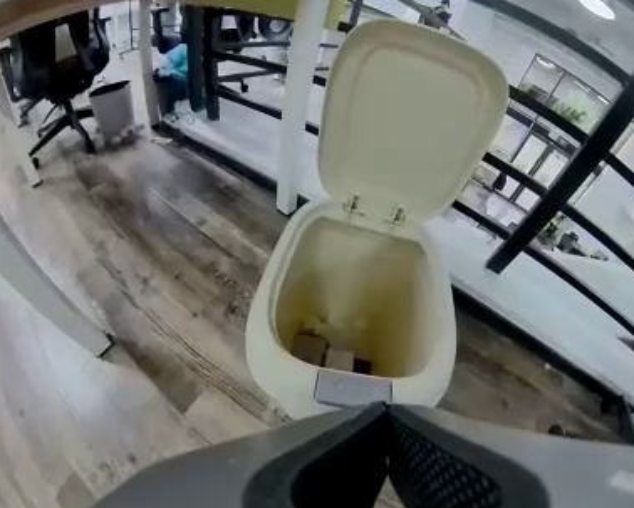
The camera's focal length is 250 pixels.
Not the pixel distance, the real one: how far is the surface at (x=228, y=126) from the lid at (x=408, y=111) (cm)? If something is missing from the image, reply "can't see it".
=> 113.5 centimeters
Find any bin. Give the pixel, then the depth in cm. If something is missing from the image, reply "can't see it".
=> (x=351, y=316), 56.6 centimeters
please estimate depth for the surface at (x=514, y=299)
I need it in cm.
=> 66.4 centimeters
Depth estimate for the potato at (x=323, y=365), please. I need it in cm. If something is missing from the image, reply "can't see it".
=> can't see it
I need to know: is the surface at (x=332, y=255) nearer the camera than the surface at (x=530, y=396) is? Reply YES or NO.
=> YES
